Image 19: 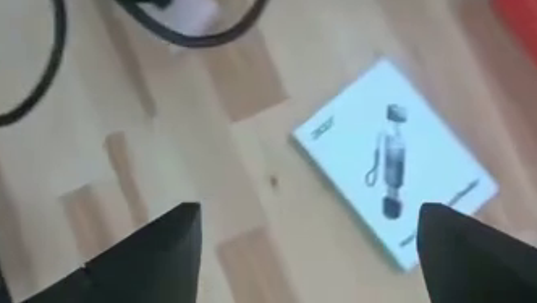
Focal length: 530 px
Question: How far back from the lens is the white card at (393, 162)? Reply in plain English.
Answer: Looks like 35.6 cm.

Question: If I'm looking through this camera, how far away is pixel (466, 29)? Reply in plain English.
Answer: It's about 38.0 cm away.

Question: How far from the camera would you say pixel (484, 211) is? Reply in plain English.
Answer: It's about 37.0 cm away.

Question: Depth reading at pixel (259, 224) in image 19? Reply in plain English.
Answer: The depth is 36.9 cm.

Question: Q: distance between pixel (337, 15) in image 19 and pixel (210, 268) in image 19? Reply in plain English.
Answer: About 20.2 cm.

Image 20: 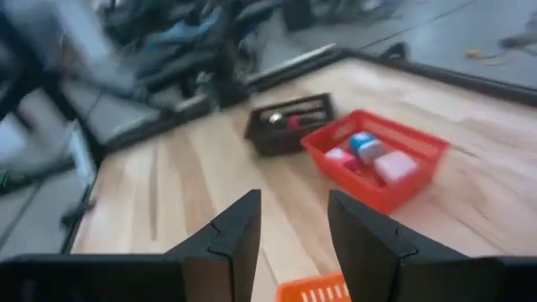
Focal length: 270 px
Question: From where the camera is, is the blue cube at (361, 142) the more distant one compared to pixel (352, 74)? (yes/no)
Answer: No.

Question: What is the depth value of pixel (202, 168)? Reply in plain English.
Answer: Approximately 52.2 cm.

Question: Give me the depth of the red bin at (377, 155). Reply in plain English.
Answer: Roughly 37.9 cm.

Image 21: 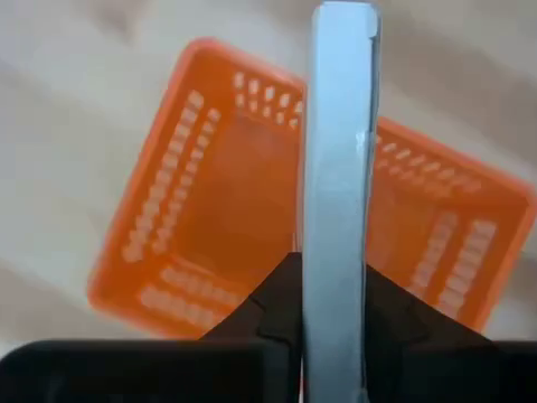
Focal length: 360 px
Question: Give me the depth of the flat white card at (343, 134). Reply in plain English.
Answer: Around 6.6 cm.

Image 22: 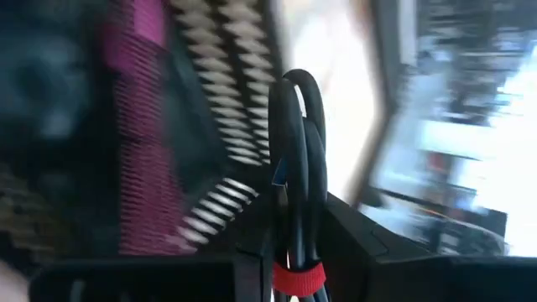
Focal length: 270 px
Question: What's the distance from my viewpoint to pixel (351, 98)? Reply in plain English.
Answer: Somewhere near 31.7 cm.

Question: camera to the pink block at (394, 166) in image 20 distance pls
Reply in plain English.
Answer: It's 34.2 cm away.

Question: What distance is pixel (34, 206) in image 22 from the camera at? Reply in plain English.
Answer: About 10.0 cm from the camera.

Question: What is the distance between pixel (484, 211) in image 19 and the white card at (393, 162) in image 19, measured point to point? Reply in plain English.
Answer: About 7.6 cm, straight-line.

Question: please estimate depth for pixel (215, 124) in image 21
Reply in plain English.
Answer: Somewhere near 19.7 cm.

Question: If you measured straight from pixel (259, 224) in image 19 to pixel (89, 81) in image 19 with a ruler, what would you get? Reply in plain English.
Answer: 16.0 cm

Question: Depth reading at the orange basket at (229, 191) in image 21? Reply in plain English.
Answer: Close to 20.1 cm.

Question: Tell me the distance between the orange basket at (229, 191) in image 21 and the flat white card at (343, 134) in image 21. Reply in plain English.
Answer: 13.9 cm

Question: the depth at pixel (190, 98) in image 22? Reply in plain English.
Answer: That's 14.1 cm.

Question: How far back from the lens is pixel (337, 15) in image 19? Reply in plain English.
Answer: It's about 38.2 cm away.

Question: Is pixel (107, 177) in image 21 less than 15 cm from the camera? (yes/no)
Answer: No.

